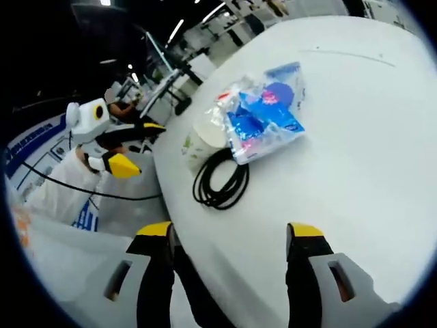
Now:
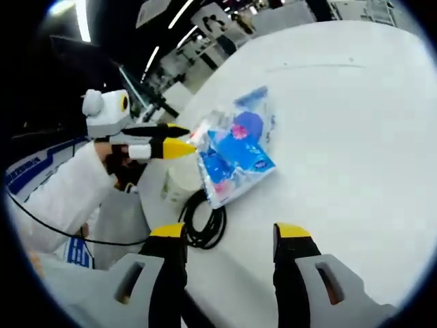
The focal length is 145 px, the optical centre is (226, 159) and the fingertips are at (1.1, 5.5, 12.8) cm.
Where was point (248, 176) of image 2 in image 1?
[280, 134]
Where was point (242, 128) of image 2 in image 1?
[273, 95]
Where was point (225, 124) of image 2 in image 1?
[254, 91]
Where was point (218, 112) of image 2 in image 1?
[248, 79]
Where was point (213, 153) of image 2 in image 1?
[241, 114]
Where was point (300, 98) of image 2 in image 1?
[330, 79]
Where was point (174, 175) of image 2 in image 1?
[199, 130]
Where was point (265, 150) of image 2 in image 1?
[295, 116]
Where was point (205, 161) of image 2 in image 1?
[232, 121]
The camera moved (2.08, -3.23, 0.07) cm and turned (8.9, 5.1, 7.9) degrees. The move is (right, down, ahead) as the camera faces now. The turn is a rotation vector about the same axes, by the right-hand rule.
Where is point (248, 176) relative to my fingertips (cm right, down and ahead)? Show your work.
Match in image 1: (280, 134)
Lens distortion: too large to triangulate
Estimated depth ≈ 17.1 cm
Right of the camera = (x - centre x) × depth / focal length = (248 - 226) × 17.1 / 145 = 2.6 cm
Down from the camera = (y - centre y) × depth / focal length = (176 - 159) × 17.1 / 145 = 2.0 cm
Offset = (right, down, depth) - fingertips = (2.6, 2.0, 17.1) - (1.1, 5.5, 12.8) = (1.5, -3.5, 4.3) cm
Would closing now pinch that exact spot? no
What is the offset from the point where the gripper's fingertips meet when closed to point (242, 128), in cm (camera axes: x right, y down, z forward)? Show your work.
Match in image 1: (273, 95)
Lens distortion: too large to triangulate
Estimated depth ≈ 26.5 cm
Right of the camera ≈ 3.0 cm
Down from the camera ≈ -5.8 cm
Offset = (right, down, depth) - fingertips = (3.0, -5.8, 26.5) - (1.1, 5.5, 12.8) = (1.9, -11.3, 13.7) cm
Would closing now pinch that exact spot? no
